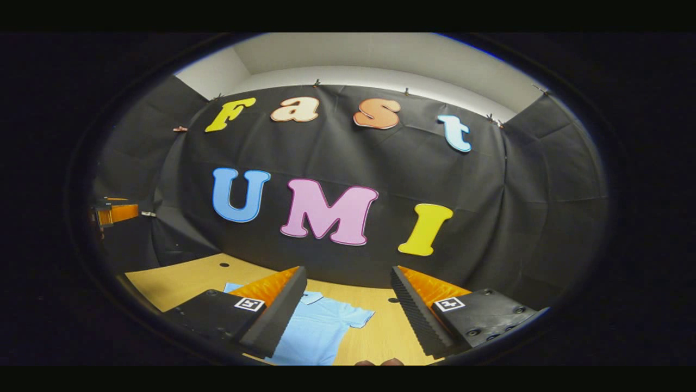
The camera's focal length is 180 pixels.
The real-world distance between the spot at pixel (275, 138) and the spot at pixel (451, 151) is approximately 836 mm.
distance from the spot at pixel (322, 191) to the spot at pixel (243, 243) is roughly 498 mm
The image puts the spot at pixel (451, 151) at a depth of 677 mm.
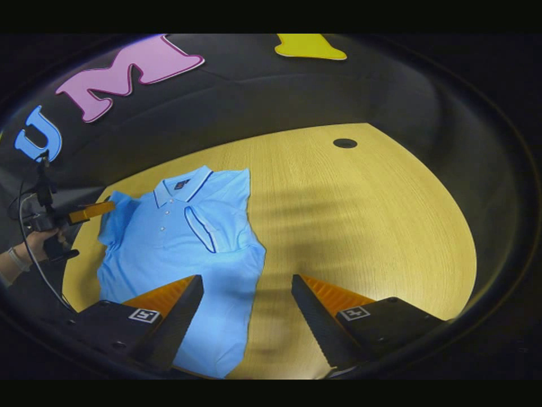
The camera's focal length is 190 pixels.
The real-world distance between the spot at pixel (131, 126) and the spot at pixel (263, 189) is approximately 465 mm.
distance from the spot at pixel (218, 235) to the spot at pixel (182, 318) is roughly 200 mm
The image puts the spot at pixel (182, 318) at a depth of 79 mm.
